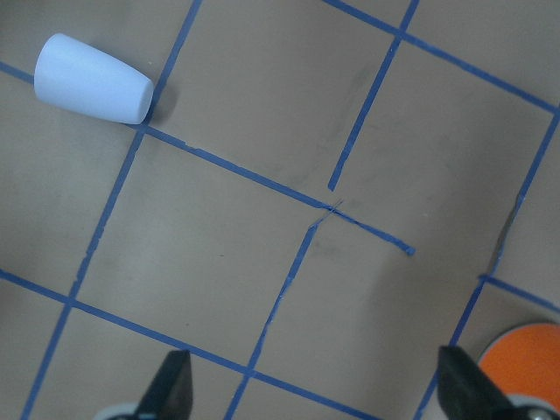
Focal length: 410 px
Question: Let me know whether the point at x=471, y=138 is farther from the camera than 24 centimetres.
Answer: Yes.

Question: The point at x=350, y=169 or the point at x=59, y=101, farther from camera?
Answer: The point at x=350, y=169.

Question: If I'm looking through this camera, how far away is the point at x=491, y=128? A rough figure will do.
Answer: About 53 centimetres.

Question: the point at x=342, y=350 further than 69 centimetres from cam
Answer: No.

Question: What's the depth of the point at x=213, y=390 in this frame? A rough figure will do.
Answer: About 53 centimetres.

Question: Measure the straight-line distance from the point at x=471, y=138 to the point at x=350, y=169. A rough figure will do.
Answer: About 16 centimetres.

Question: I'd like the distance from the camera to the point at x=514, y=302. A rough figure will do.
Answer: About 55 centimetres.

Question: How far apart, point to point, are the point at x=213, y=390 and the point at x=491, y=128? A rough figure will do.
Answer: About 50 centimetres.

